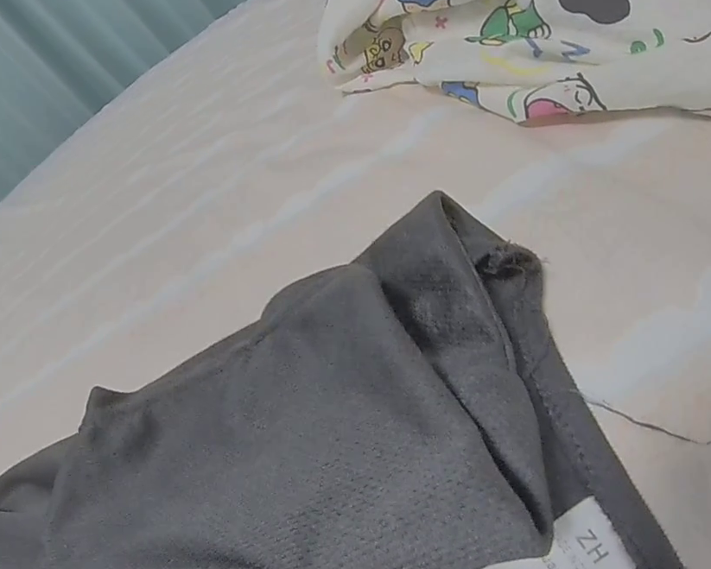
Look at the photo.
From the camera, pixel (76, 230) is more distant than pixel (681, 325) by 305 mm.
From the camera, pixel (568, 53) is more distant than pixel (400, 300) by 37 mm.
From the camera, pixel (16, 390) is more distant than pixel (502, 53) by 67 mm.
The distance from the camera to pixel (17, 459) is 207 mm.
